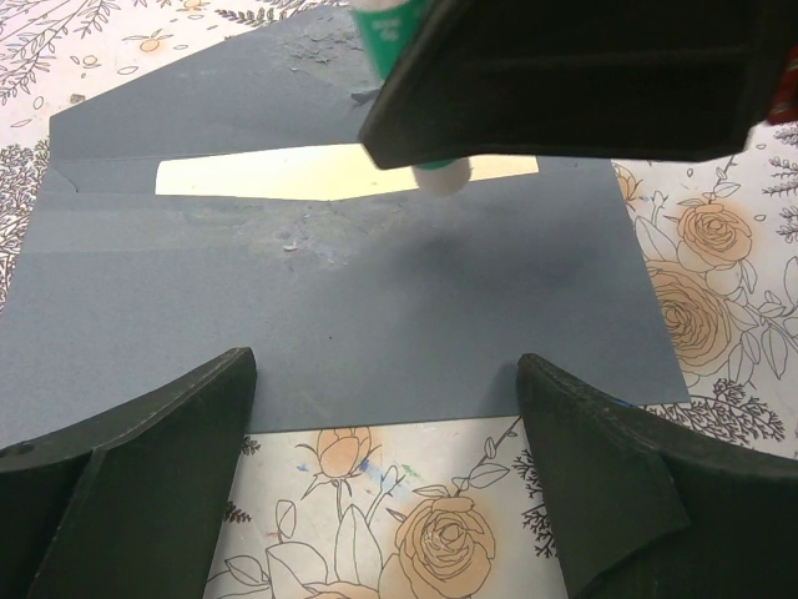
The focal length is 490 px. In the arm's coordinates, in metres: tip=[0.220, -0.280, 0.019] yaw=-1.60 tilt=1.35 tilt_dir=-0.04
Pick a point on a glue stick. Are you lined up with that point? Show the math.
Glue stick: pixel (387, 21)
Where the gripper would land if it went straight down: (384, 368)
Error right in the image ≈ -0.001 m
Error up in the image ≈ 0.044 m
Image right, in the arm's axes = (cos(yaw), sin(yaw)) = (cos(-1.60), sin(-1.60)) = (-0.029, -1.000)
Image up, in the arm's axes = (-sin(yaw), cos(yaw)) = (1.000, -0.029)
Move = error right × image right + error up × image up = -0.001 × (-0.029, -1.000) + 0.044 × (1.000, -0.029) = (0.044, 0.000) m
New position = tip + move = (0.220, -0.280) + (0.044, 0.000) = (0.264, -0.280) m
Distance to move = √(0.044² + 0.000²) = 0.044 m
Lined up (within 0.02 m)? 0.044 ≥ 0.02, so no
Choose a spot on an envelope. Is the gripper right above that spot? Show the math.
Envelope: pixel (387, 306)
Where the gripper would land if it went straight down: (384, 368)
Error right in the image ≈ 0.001 m
Error up in the image ≈ 0.022 m
Image right, in the arm's axes = (cos(yaw), sin(yaw)) = (cos(-1.60), sin(-1.60)) = (-0.029, -1.000)
Image up, in the arm's axes = (-sin(yaw), cos(yaw)) = (1.000, -0.029)
Move = error right × image right + error up × image up = 0.001 × (-0.029, -1.000) + 0.022 × (1.000, -0.029) = (0.022, -0.002) m
New position = tip + move = (0.220, -0.280) + (0.022, -0.002) = (0.242, -0.282) m
Distance to move = √(0.022² + (-0.002)²) = 0.022 m
Lined up (within 0.02 m)? 0.022 ≥ 0.02, so no
